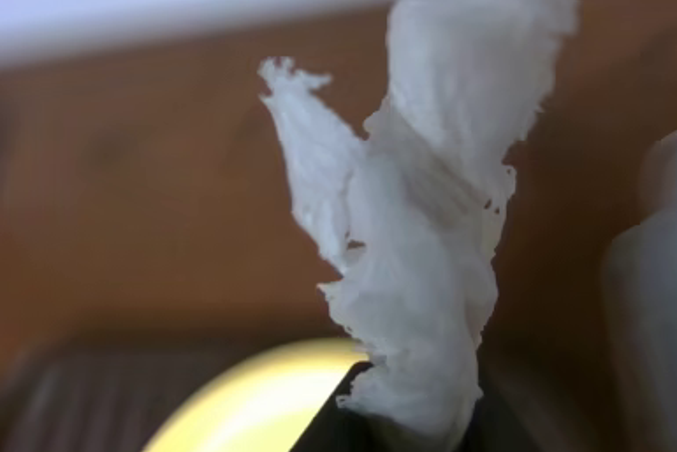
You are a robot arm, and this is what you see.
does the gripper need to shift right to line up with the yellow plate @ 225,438 no
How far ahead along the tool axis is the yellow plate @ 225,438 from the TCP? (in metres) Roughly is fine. 0.11 metres
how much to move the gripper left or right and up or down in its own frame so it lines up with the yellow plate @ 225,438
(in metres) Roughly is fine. 0.08 metres to the left / 0.13 metres down
